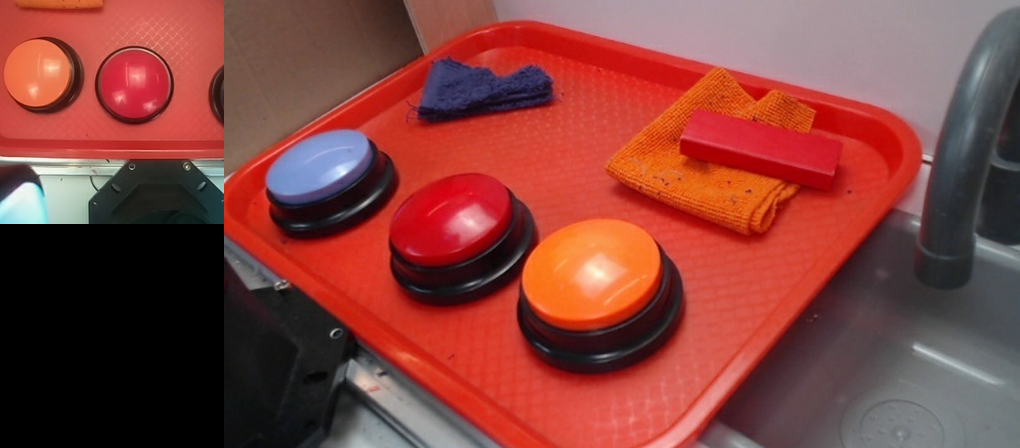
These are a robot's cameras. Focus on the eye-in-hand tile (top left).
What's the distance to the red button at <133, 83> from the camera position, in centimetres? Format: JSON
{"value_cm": 25.5}
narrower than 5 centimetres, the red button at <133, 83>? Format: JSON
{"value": false}
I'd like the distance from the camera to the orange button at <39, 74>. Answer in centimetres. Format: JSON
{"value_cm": 25.4}
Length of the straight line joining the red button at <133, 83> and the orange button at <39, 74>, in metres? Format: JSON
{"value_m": 0.095}
